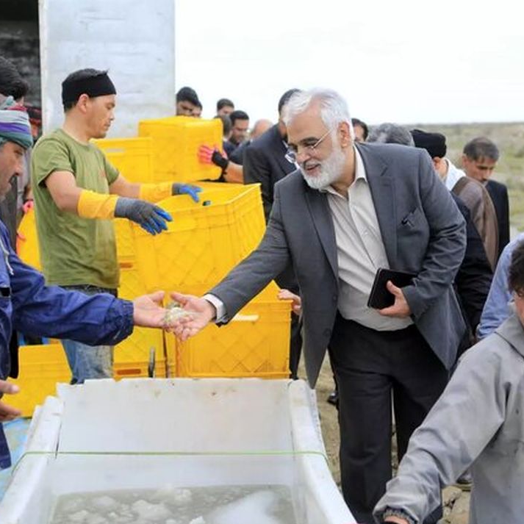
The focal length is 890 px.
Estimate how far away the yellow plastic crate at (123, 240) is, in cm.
477.3
